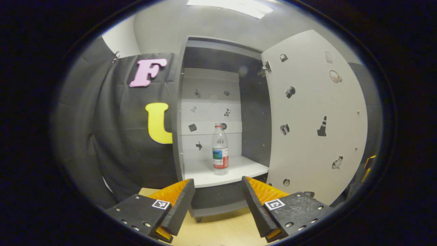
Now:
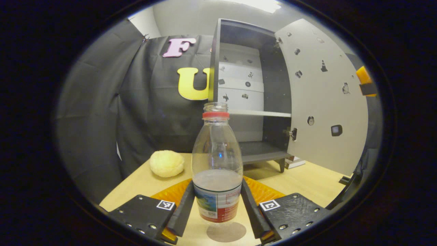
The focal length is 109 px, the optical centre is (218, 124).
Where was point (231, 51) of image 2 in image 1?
[204, 81]
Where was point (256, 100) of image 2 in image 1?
[232, 144]
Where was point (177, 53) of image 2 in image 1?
[145, 81]
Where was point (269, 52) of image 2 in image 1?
[251, 81]
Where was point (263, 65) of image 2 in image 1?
[242, 97]
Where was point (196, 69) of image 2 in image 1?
[165, 105]
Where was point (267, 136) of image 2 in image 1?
hidden
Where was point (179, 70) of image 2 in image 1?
[147, 106]
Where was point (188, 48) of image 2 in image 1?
[158, 74]
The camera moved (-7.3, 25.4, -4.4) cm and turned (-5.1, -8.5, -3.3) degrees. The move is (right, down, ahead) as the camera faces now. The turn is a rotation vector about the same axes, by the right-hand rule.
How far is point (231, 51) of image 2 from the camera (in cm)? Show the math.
In image 1: (204, 81)
Lens distortion: too large to triangulate
Estimated depth: about 62.1 cm
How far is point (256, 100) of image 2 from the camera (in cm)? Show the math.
In image 1: (232, 144)
Lens distortion: too large to triangulate
Estimated depth: about 66.8 cm
